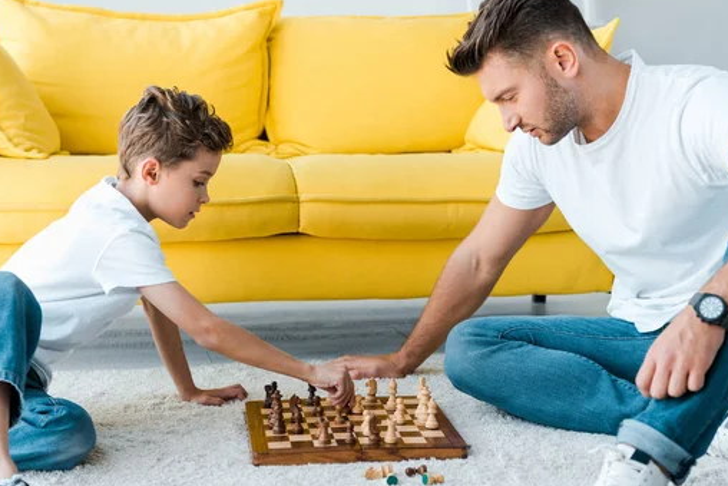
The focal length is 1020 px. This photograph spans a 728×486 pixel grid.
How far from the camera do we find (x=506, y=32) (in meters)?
1.80

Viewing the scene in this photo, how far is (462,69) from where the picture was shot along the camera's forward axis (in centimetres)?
185

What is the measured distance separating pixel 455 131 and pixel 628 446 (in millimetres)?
2049

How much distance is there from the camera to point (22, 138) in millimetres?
2875

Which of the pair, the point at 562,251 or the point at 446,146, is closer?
the point at 562,251

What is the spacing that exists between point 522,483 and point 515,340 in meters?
0.42

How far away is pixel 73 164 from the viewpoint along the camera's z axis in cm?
268

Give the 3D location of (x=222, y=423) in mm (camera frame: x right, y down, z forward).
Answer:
(-285, 365, 2067)

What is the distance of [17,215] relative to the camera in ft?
8.40

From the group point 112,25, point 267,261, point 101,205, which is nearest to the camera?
point 101,205

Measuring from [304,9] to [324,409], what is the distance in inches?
101

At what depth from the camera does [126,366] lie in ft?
8.73

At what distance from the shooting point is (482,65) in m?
1.83

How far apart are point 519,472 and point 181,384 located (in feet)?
2.61

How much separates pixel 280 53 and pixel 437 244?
108 centimetres

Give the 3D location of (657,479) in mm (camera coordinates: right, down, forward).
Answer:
(426, 344, 1480)

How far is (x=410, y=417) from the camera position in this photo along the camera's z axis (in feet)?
6.70

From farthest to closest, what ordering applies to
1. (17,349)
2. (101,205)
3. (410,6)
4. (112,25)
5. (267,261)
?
(410,6) → (112,25) → (267,261) → (101,205) → (17,349)

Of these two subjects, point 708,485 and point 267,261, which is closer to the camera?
point 708,485

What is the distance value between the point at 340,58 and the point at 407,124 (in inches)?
12.5

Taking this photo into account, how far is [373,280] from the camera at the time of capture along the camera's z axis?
274cm

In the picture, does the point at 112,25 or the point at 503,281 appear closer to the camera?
the point at 503,281

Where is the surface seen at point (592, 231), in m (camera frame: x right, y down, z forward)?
(0.44, -0.02, 1.96)
